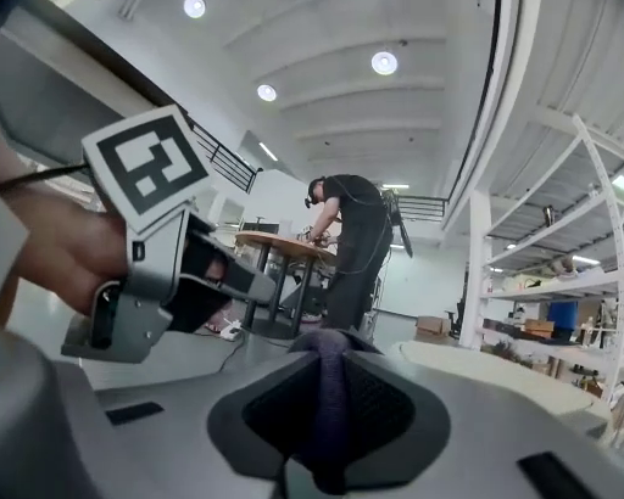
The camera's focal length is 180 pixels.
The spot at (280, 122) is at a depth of 6.00 meters.
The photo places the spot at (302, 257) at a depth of 1.77 meters.
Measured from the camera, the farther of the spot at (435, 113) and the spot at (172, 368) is the spot at (435, 113).
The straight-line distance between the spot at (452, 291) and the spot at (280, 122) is 8.14 meters.
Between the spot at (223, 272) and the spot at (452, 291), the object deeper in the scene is the spot at (452, 291).
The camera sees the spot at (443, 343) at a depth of 1.94 meters.
